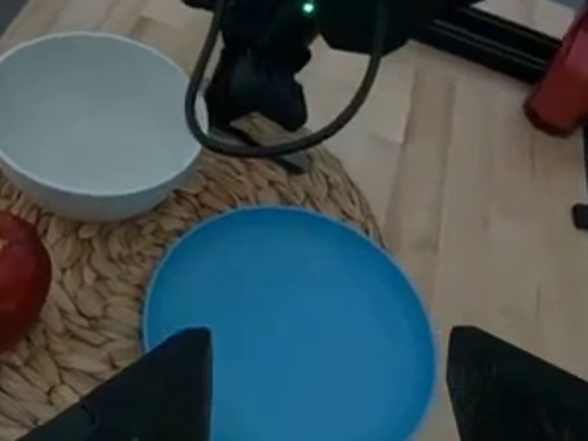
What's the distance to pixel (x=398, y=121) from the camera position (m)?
0.637
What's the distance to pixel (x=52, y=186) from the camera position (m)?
0.376
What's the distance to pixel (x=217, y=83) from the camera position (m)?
0.478
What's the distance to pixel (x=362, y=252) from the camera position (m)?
0.480
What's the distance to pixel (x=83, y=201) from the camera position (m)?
0.389
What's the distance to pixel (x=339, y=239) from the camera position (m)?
0.481
